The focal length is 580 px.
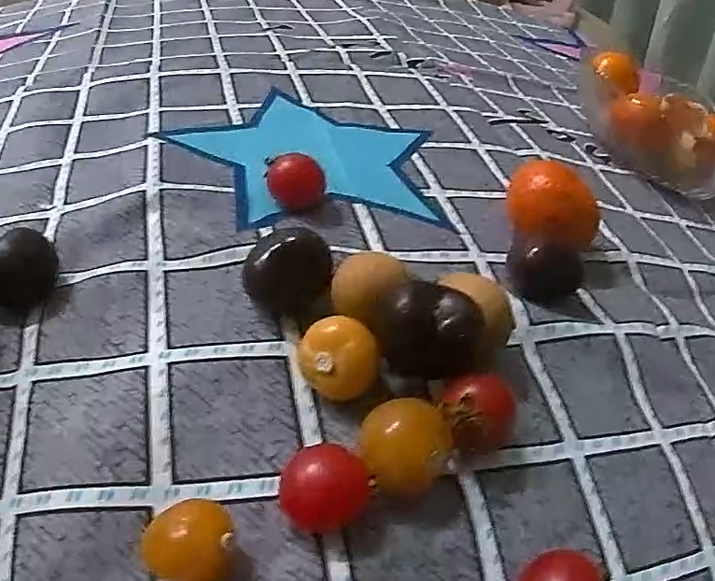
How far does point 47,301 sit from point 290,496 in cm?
10.4

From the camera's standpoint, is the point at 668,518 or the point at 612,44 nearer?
the point at 668,518

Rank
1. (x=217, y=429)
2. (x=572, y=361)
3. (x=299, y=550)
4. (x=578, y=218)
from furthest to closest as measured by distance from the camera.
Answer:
(x=578, y=218) > (x=572, y=361) > (x=217, y=429) > (x=299, y=550)

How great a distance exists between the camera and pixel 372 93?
1.046ft

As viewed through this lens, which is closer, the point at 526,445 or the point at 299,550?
the point at 299,550

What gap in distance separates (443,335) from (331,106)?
0.19 metres

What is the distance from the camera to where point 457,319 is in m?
0.15

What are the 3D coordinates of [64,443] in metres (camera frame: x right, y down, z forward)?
(-0.074, 0.037, 0.129)

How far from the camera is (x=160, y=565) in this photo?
10.2 cm

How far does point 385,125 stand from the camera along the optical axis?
0.950ft

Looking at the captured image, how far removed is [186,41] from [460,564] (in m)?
0.36

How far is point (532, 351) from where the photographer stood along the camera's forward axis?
18.4 centimetres

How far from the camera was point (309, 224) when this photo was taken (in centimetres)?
21.2

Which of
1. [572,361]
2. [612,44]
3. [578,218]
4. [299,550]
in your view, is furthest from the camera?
[612,44]

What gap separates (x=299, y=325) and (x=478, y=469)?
6.7 cm

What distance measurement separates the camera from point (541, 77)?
1.369 feet

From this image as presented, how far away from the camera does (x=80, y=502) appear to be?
0.386ft

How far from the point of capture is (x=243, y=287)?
181 millimetres

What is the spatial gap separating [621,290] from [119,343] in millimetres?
190

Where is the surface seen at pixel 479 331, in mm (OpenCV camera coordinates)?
(32, 9, 148)

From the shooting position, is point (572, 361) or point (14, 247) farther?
point (572, 361)

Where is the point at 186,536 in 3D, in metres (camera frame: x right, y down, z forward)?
(-0.034, 0.049, 0.104)

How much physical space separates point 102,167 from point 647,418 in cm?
22.9
